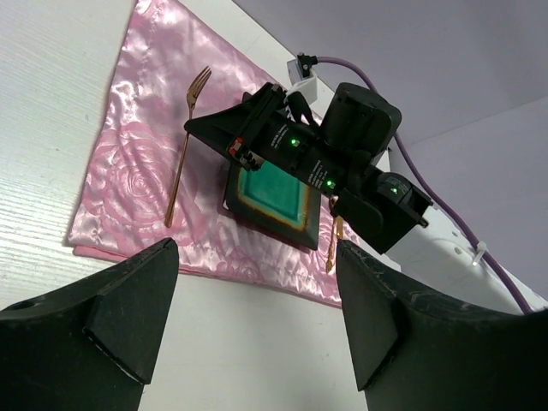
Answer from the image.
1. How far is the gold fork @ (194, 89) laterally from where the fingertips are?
9.6 centimeters to the left
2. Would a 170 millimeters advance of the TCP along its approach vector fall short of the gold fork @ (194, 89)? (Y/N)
Y
